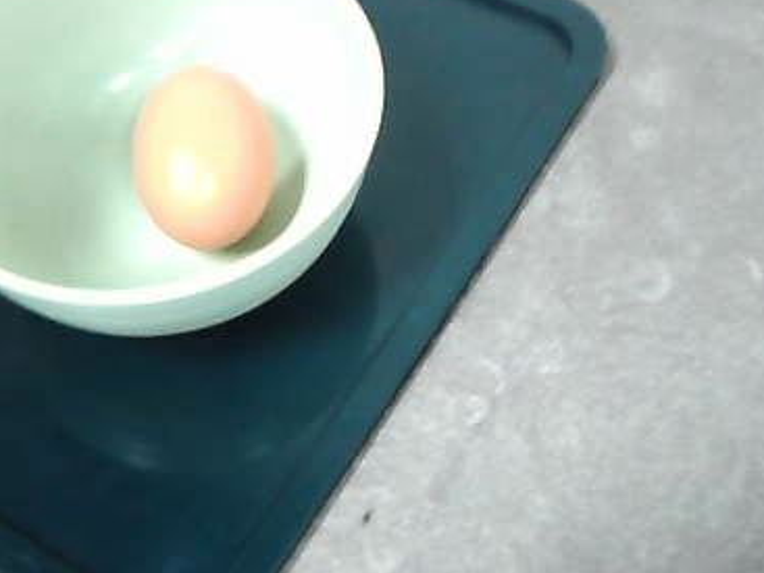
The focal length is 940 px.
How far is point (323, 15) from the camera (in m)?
0.272
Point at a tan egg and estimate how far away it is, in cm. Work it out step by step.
Position in the image: (207, 155)
Opposite edges: (205, 65), (205, 248)
Apparent span = 248 - 65 = 183 px
Real span ≈ 5.5 cm
Depth = focal length · real span / apparent span = 940 · 5.5 / 183 = 28.3 cm
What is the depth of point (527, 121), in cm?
31.8
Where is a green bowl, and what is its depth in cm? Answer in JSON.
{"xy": [26, 126], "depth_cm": 29.6}
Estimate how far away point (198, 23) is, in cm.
29.9
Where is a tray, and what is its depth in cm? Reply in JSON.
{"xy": [255, 428], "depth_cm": 27.9}
